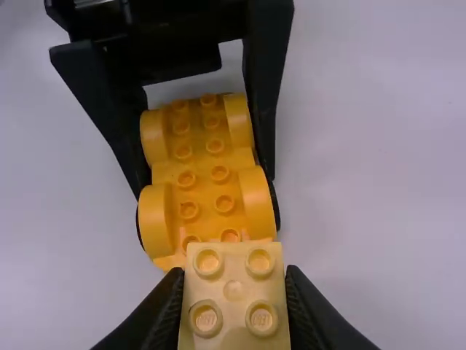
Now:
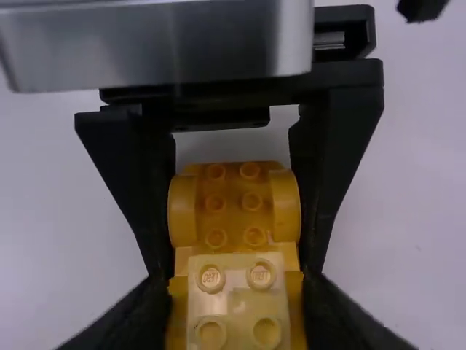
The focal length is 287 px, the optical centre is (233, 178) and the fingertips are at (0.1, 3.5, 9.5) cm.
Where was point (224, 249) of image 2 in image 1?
[191, 159]
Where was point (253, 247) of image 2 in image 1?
[214, 154]
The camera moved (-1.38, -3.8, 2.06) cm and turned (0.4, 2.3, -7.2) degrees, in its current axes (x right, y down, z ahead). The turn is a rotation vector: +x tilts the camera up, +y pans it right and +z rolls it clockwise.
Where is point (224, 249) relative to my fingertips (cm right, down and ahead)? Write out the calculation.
Match in image 1: (191, 159)
Lens distortion: small
Without the rotation = (191, 159) rotated by (-0.4, -2.3, 7.2) degrees = (182, 155)
Shift in y = 155 - 249 = -94 px
Pixels from centre = 155 - 178 = -23 px
Depth = (focal length · move down - pixels from centre · move ahead) / shift = (287 · (-3.8) - (-23) · 2.06) / (-94) = (-1090.6 - (-47.38)) / (-94) = -1043.22 / (-94) = 11.1 cm
Right of the camera = (x - centre x) · depth / focal length = (224 - 233) · 11.1 / 287 = -0.3 cm
Down from the camera = (y - centre y) · depth / focal length = (249 - 178) · 11.1 / 287 = 2.7 cm
Offset = (right, down, depth) - fingertips = (-0.3, 2.7, 11.1) - (0.1, 3.5, 9.5) = (-0.4, -0.8, 1.6) cm
Is that point where the fingertips would close? no
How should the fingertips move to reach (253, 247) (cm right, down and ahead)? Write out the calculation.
Match in image 1: (214, 154)
Lens distortion: small
Without the rotation = (214, 154) rotated by (-0.4, -2.3, 7.2) degrees = (205, 153)
Shift in y = 153 - 247 = -94 px
Pixels from centre = 153 - 178 = -25 px
Depth = (focal length · move down - pixels from centre · move ahead) / shift = (287 · (-3.8) - (-25) · 2.06) / (-94) = (-1090.6 - (-51.5)) / (-94) = -1039.1 / (-94) = 11.1 cm
Right of the camera = (x - centre x) · depth / focal length = (253 - 233) · 11.1 / 287 = 0.8 cm
Down from the camera = (y - centre y) · depth / focal length = (247 - 178) · 11.1 / 287 = 2.7 cm
Offset = (right, down, depth) - fingertips = (0.8, 2.7, 11.1) - (0.1, 3.5, 9.5) = (0.7, -0.8, 1.6) cm
Is that point where the fingertips would close? no
